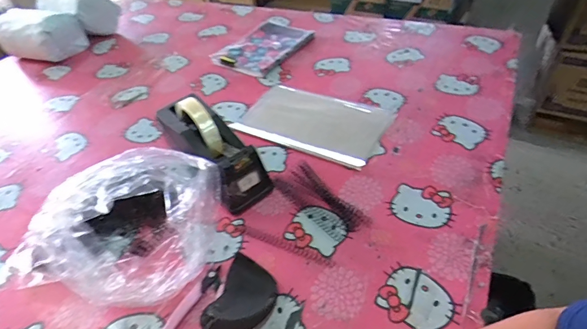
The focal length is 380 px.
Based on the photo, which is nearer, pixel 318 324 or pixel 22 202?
pixel 318 324

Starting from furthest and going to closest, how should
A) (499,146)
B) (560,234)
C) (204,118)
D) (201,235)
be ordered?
(560,234)
(499,146)
(204,118)
(201,235)

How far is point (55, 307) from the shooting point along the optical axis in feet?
1.531

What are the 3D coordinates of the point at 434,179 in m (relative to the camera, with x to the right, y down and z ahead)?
(0.209, 0.022, 0.558)

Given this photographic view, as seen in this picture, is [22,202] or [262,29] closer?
[22,202]

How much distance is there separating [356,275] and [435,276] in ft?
0.308

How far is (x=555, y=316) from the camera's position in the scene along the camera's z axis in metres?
0.339

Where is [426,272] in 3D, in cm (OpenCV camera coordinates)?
(16.2, 13.2, 45.6)

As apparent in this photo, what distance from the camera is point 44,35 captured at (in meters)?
0.908

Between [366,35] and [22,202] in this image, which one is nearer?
[22,202]

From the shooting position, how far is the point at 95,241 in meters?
0.489

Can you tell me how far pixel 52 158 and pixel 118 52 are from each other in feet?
1.328

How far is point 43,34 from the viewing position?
2.973ft

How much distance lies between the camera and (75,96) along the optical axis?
2.759 feet

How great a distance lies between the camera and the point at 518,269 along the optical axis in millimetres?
1302

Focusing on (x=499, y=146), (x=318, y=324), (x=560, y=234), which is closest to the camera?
(x=318, y=324)

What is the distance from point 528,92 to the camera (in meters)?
1.720

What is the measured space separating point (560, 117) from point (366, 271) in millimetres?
1732

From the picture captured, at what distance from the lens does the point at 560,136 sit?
1743 millimetres

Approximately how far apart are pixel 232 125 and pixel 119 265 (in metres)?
0.312

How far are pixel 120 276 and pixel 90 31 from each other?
0.798m

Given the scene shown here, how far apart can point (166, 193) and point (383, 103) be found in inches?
16.45

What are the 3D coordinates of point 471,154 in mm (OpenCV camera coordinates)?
(279, -16, 590)
